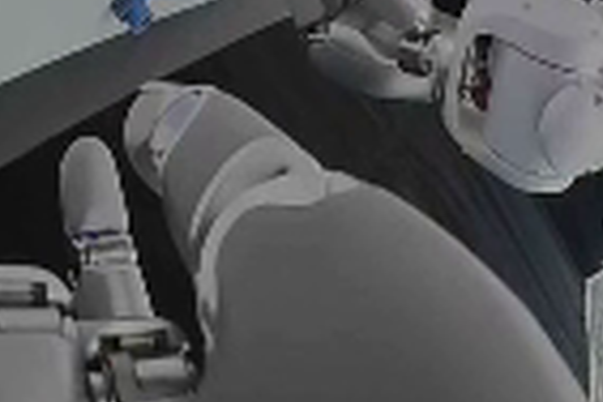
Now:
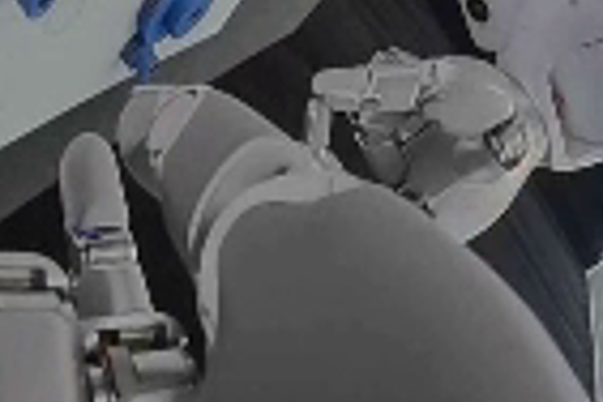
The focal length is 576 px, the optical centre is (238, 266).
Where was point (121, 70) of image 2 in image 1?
[113, 22]
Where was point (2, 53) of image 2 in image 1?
out of view
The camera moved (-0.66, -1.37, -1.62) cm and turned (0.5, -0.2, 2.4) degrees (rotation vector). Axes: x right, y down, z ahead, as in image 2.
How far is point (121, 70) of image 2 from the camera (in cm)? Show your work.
In image 1: (113, 22)
Lens distortion: too large to triangulate
Estimated depth ≈ 37.2 cm
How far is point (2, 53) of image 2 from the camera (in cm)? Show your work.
In image 1: out of view, so can't triangulate
Estimated depth ≈ 23.3 cm
